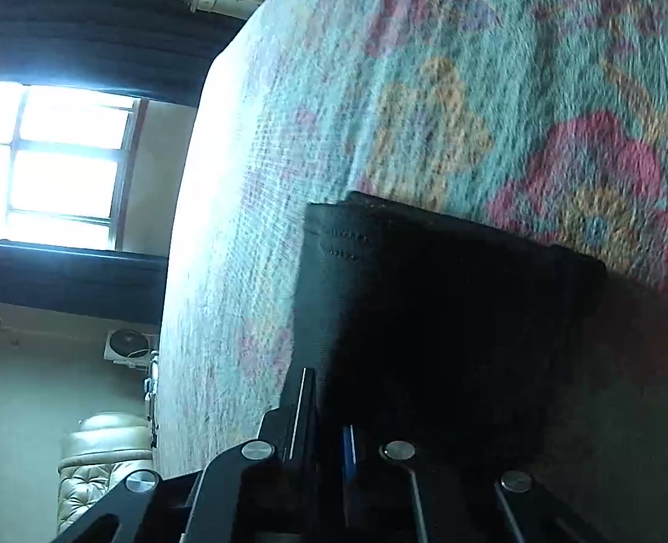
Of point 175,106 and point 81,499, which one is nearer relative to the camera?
point 81,499

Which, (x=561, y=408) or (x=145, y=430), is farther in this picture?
(x=145, y=430)

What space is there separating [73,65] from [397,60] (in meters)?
3.375

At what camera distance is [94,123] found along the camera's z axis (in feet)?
8.901

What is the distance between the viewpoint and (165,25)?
92.88 inches

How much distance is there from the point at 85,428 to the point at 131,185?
2.078 metres

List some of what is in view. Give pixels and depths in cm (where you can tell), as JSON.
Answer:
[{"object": "cream chair", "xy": [105, 462], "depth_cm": 156.3}, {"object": "pants", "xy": [439, 315]}, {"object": "bedspread", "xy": [603, 71]}]

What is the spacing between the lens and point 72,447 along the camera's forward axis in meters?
1.606

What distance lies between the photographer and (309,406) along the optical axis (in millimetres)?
114

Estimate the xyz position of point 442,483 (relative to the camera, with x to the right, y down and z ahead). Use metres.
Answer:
(0.026, 0.050, 0.076)

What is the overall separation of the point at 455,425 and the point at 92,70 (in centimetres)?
344.4

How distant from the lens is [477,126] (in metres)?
0.143

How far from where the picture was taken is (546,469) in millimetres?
95

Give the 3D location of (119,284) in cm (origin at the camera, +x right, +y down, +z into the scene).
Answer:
(-192.0, 9.5, 296.3)

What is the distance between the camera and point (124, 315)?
3060mm

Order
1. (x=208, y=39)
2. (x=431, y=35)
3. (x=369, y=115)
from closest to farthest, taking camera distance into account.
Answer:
(x=431, y=35), (x=369, y=115), (x=208, y=39)

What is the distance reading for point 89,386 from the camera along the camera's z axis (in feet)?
8.049

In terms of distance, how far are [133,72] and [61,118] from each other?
882mm
